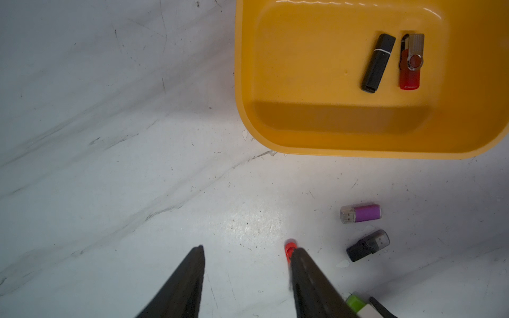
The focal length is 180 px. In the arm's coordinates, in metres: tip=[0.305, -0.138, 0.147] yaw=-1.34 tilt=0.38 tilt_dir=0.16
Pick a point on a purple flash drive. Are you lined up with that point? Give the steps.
Purple flash drive: at (368, 212)
Spot straight below the gripper: (248, 190)
Gap right in the picture ≈ 0.150 m
Gap up in the picture ≈ -0.027 m
Picture right, in the arm's axes = (cos(yaw), sin(yaw)) = (cos(-1.34), sin(-1.34)) = (0.229, -0.973)
Picture up, in the arm's axes = (-sin(yaw), cos(yaw)) = (0.973, 0.229)
Move = gap right · picture right + gap up · picture up = 0.150 · (0.229, -0.973) + (-0.027) · (0.973, 0.229) = (0.008, -0.152) m
Goal = tip + move = (0.305, -0.138) + (0.008, -0.152) = (0.313, -0.290) m
Length of the move = √(0.008² + (-0.152)²) = 0.152 m
Lined up (within 0.02 m)? 0.152 ≥ 0.02, so no
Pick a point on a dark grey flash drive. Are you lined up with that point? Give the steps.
Dark grey flash drive: at (382, 51)
Spot straight below the gripper: (248, 190)
Gap right in the picture ≈ 0.147 m
Gap up in the picture ≈ 0.147 m
Picture right, in the arm's axes = (cos(yaw), sin(yaw)) = (cos(-1.34), sin(-1.34)) = (0.229, -0.973)
Picture up, in the arm's axes = (-sin(yaw), cos(yaw)) = (0.973, 0.229)
Move = gap right · picture right + gap up · picture up = 0.147 · (0.229, -0.973) + 0.147 · (0.973, 0.229) = (0.177, -0.109) m
Goal = tip + move = (0.305, -0.138) + (0.177, -0.109) = (0.482, -0.247) m
Length of the move = √(0.177² + (-0.109)²) = 0.208 m
Lined up (within 0.02 m)? 0.208 ≥ 0.02, so no
